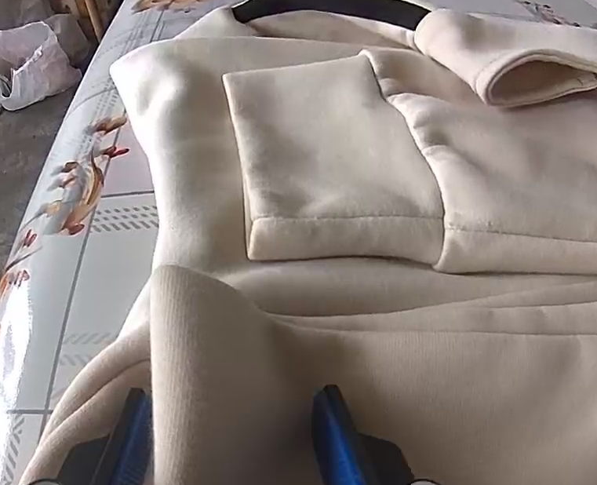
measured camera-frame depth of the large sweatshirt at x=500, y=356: 12.6 cm.
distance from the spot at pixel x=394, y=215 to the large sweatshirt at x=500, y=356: 5.4 cm.
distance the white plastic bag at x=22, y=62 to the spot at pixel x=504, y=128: 139.1 cm.
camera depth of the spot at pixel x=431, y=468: 11.0 cm.
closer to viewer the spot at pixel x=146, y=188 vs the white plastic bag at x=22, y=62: The spot at pixel x=146, y=188.
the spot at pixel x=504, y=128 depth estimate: 18.8 cm.
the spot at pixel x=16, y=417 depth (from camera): 12.9 cm.
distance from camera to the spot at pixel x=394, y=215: 15.1 cm.
